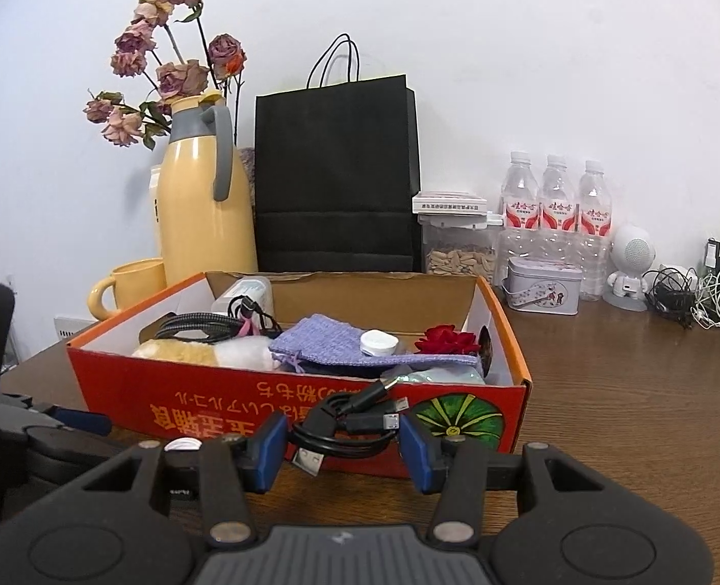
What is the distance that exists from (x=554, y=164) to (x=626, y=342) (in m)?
0.298

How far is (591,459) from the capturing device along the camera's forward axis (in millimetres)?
206

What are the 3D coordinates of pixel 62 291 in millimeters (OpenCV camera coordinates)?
(-979, -32, 976)

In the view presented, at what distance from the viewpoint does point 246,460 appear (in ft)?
0.287

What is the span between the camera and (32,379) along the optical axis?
0.319 m

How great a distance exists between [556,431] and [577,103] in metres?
0.544

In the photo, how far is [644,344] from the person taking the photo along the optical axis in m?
0.378

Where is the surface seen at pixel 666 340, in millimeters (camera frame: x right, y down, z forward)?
(412, 51, 383)

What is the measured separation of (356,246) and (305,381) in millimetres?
384

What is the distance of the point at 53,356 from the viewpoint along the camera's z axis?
1.237ft

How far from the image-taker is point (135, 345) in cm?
30.8

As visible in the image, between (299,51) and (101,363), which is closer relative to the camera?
(101,363)

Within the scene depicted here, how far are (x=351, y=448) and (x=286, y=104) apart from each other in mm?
553

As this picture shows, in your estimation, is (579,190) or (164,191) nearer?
(164,191)

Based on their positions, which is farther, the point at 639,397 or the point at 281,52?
the point at 281,52

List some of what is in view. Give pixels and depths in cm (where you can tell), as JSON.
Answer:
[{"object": "coiled black USB cable", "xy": [349, 423]}, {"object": "tin", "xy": [542, 285], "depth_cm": 47.6}, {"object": "yellow thermos", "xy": [206, 208], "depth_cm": 45.6}, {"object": "black paper bag", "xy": [338, 178], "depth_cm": 54.4}, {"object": "red flower", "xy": [445, 341], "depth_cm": 31.2}, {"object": "red cardboard box", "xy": [221, 397], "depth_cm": 20.8}]

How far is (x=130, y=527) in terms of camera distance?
46mm

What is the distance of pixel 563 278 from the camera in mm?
469
